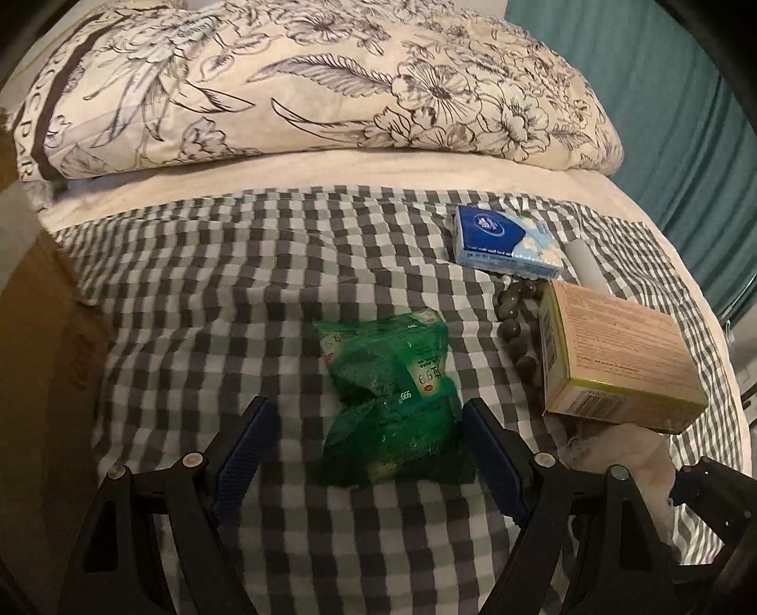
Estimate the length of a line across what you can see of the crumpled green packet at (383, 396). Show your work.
Physical span ≈ 4.8 cm
Opposite edges: (340, 400), (456, 391)
Span in the image = sqrt((456 - 340)^2 + (400 - 391)^2) = 116 px
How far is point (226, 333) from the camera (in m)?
0.134
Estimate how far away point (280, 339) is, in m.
0.136
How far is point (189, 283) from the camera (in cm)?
14.6
